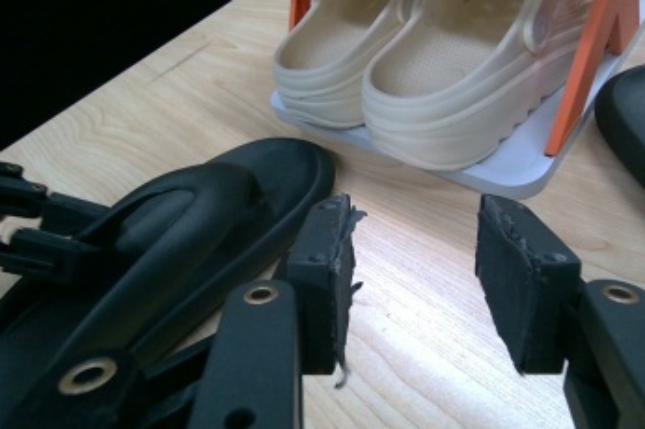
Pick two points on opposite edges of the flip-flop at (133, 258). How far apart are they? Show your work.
Physical size ≈ 8.2 cm
Edge pixels: (99, 218), (192, 328)
Apparent size = sqrt((192 - 99)^2 + (328 - 218)^2) = 144 px
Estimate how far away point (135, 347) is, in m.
0.205
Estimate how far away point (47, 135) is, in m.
0.436
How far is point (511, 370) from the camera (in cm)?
17.9
